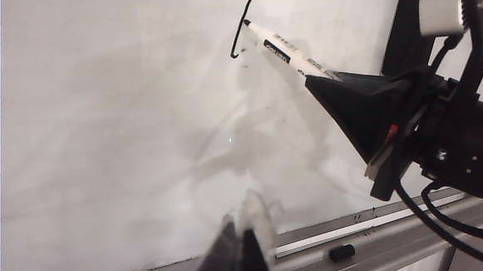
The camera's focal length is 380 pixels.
vertical aim offset for the black eraser located at (341,253), gripper frame (cm; positive means up) ... -35.0
the black eraser located at (341,253) lateral offset from the gripper axis (cm; count left as positive) ... -9.5
the whiteboard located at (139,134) left-right offset from the gripper axis (cm; positive means left) ... +10.3
end effector approach distance the whiteboard (cm) ... 18.7
